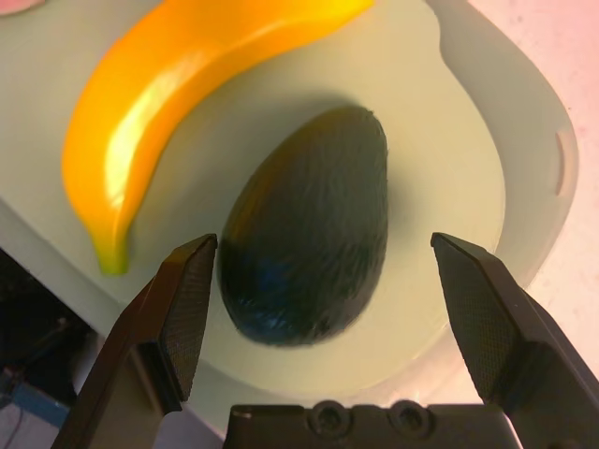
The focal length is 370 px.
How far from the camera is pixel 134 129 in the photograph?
14.9 cm

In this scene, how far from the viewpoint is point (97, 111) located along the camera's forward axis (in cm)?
14.5

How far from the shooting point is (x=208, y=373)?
17.5 cm

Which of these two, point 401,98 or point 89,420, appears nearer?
point 89,420

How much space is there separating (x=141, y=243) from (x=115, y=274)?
0.018 m

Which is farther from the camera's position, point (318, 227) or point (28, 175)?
point (28, 175)

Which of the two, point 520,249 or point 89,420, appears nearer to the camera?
point 89,420

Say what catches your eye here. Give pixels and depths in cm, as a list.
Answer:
- avocado [309,230]: 11.3 cm

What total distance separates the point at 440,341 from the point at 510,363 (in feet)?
0.304

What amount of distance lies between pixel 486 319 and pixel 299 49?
0.139 meters

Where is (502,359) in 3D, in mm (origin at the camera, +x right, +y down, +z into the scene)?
(48, 31, 84)

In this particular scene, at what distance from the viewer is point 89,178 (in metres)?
0.151

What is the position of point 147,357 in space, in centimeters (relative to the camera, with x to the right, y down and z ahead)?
(-3.1, 2.8, 7.8)

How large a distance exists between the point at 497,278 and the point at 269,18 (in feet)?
0.415

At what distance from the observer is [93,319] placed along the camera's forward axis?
17.7 cm

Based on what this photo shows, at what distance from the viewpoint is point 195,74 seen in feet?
0.493

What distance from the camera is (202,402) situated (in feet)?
0.574

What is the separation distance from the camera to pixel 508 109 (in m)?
0.166
